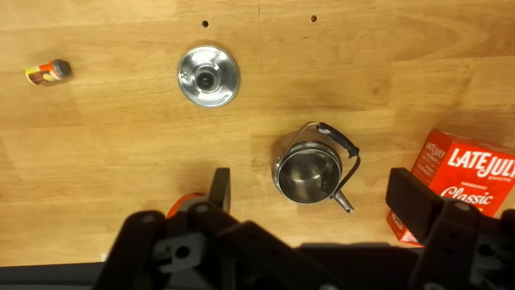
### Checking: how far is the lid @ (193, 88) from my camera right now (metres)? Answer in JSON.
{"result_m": 0.461}

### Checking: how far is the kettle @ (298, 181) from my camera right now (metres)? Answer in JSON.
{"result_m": 0.486}

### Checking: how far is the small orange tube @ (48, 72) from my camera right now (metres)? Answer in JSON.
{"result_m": 0.434}

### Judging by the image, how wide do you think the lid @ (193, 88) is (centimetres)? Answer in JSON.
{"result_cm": 9.4}

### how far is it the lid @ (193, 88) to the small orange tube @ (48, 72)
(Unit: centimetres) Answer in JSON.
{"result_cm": 21.0}

